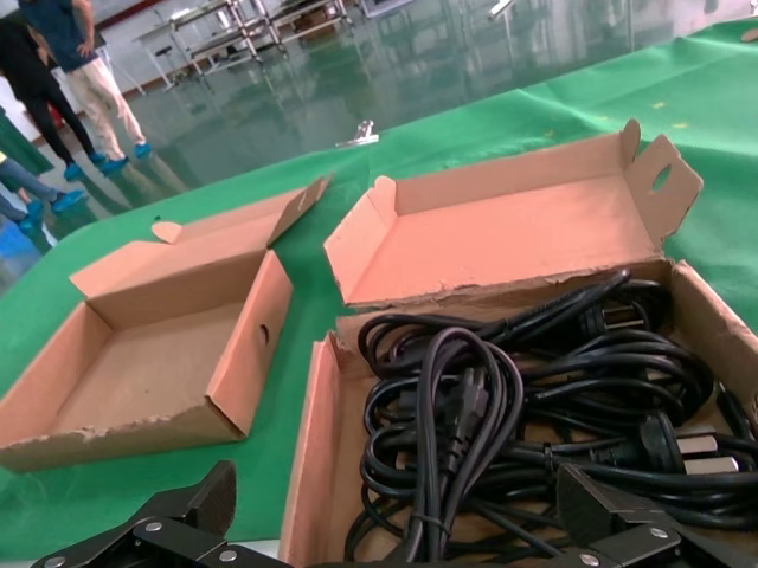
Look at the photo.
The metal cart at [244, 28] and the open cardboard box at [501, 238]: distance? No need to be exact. Somewhere around 4.13m.
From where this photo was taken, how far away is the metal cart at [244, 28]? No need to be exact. Close to 3.75m.
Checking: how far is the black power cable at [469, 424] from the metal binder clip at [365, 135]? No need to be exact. 0.54m
